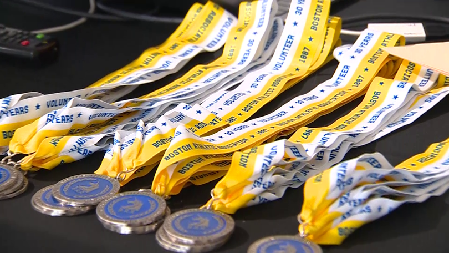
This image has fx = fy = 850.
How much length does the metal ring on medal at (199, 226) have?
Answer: Around 0.061 meters.
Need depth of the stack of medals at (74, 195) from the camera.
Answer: Around 0.770 meters.
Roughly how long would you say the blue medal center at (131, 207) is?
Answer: Around 0.048 meters.
